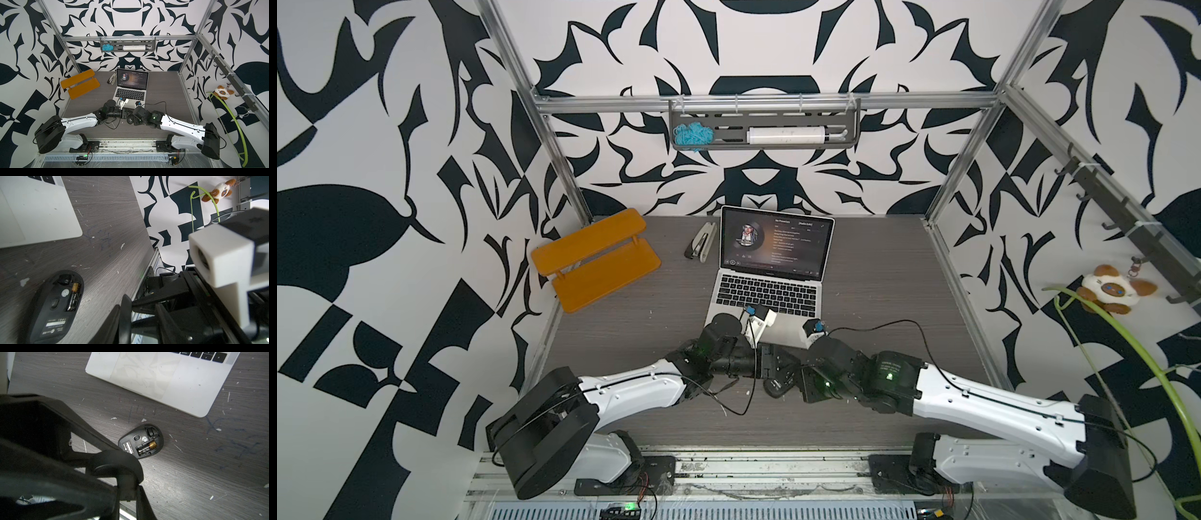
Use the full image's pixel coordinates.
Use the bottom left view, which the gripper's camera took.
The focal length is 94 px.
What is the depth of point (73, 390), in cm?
27.9
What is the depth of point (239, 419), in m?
0.164
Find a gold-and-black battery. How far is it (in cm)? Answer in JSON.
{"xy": [146, 447], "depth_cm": 18.2}
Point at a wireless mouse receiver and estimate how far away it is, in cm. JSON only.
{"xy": [150, 432], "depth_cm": 17.8}
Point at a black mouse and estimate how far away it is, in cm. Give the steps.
Position in the image: (140, 441)
Endpoints: (133, 429), (150, 456)
Span in pixels = sqrt((150 - 133)**2 + (456 - 429)**2) = 32 px
Real span ~ 6.0 cm
Distance = focal length * real span / span in pixels = 94 * 6.0 / 32 = 17.6 cm
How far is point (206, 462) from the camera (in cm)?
17.7
